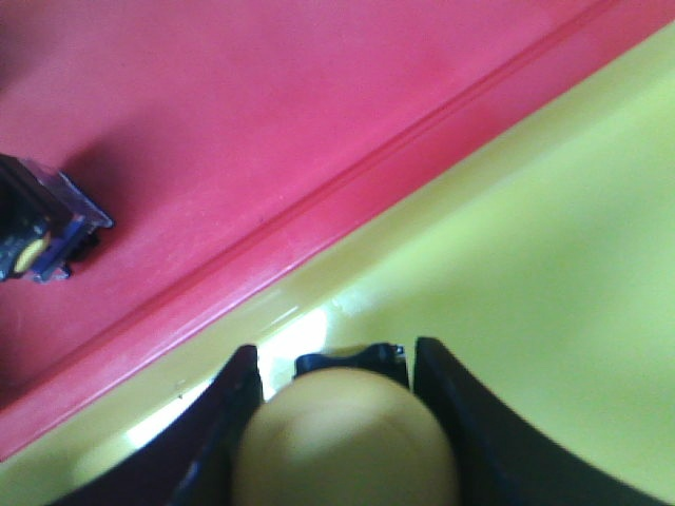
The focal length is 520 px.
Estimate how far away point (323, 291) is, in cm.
18.9
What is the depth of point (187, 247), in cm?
19.9
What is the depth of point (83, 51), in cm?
21.3
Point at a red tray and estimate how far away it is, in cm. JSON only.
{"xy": [264, 104], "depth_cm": 20.2}
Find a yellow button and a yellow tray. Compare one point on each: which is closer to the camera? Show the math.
Yellow button: pixel (342, 439), depth: about 8.6 cm
Yellow tray: pixel (548, 244), depth: about 18.3 cm
Comparison: 8.6 < 18.3
Closer: yellow button
